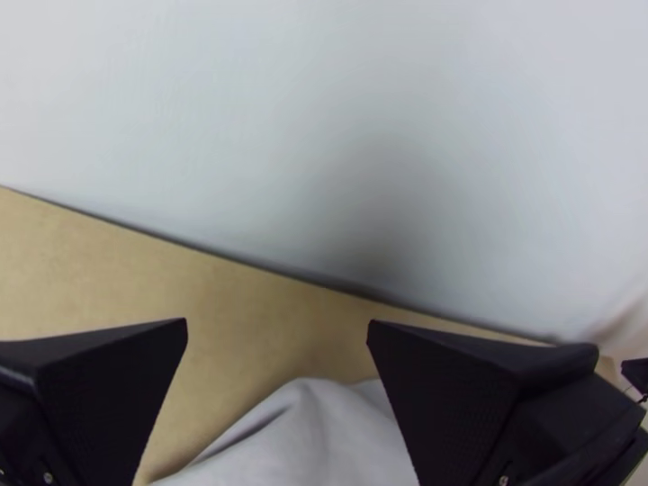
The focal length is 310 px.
Which is at less depth: point (130, 166) or point (452, 394)? Answer: point (452, 394)
Length of the straight line joining point (452, 394) and point (148, 454), in cm? Leave out the unit. Answer: 14.9
I want to know how far point (435, 247) is from the camera. (in cm) Leave out the unit. Answer: 25.7
Which one's further back, point (325, 231) or point (232, 441)? Answer: point (325, 231)
Give the 3D distance separating point (290, 66) and point (130, 166). (in cm) Leave out the unit. Answer: 12.3
